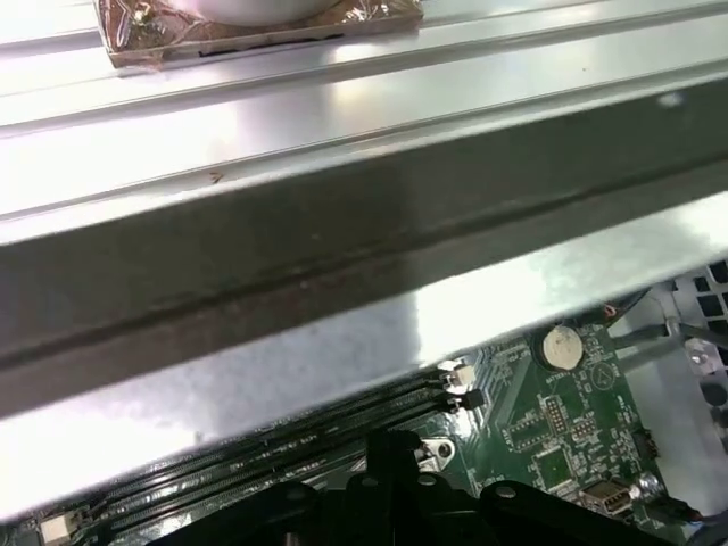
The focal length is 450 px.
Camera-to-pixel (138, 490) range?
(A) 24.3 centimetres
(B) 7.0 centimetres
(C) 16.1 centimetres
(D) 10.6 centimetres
(C)
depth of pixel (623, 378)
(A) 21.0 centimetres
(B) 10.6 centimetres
(A)
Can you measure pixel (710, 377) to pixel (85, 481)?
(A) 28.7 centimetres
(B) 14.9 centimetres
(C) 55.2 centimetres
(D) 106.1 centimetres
(A)
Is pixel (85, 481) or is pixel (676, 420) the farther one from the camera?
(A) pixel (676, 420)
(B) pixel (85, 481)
(A)
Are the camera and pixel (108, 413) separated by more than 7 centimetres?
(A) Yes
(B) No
(B)
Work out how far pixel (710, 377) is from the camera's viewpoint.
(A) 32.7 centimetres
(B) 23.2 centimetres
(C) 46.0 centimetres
(B)
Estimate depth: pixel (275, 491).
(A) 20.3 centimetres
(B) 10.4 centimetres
(B)
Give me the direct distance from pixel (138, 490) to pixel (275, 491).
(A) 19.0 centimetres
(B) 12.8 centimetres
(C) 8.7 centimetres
(C)
